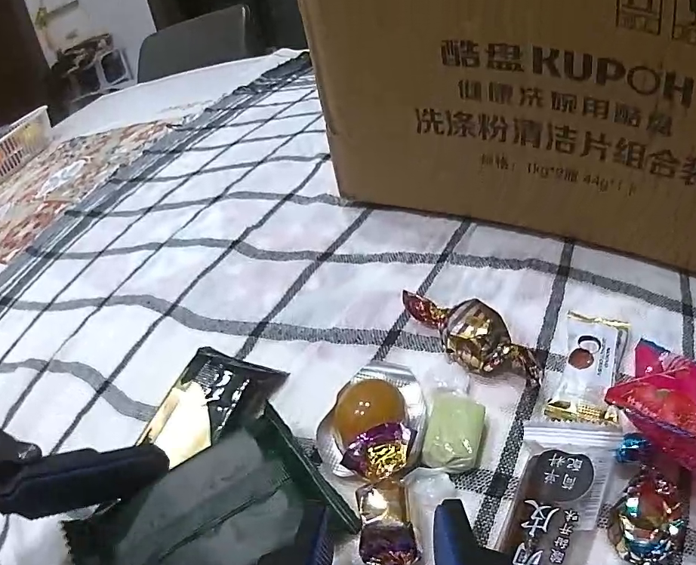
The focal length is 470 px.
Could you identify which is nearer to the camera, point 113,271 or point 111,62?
point 113,271

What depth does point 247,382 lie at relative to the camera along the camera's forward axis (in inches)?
6.77

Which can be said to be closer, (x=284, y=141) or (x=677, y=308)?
(x=677, y=308)

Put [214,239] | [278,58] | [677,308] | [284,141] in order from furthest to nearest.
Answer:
[278,58]
[284,141]
[214,239]
[677,308]

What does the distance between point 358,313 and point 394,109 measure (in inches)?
3.89

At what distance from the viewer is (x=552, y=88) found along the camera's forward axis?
16.7cm

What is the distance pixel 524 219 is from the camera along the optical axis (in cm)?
21.6

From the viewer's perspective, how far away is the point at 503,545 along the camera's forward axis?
0.339 feet

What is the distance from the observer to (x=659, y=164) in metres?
0.160

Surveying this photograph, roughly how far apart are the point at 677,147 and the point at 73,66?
2.382 metres

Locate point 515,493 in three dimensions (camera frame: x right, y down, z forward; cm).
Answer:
(4.9, 5.9, 11.8)

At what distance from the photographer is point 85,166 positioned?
20.59 inches

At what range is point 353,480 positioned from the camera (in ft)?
0.455

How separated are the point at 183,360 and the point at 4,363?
154 mm

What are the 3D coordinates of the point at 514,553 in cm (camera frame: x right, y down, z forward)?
(4.2, 6.7, 9.8)

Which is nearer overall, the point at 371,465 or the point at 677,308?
the point at 371,465

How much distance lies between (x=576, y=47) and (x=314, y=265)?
15.7 centimetres

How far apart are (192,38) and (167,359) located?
3.053 ft

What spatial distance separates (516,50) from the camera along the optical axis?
0.536 feet

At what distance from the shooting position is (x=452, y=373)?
16.3 centimetres

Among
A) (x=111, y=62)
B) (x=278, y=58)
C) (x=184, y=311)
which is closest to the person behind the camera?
(x=184, y=311)

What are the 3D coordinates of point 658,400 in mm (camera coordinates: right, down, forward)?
(82, 27, 101)

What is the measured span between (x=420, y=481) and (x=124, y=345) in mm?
165
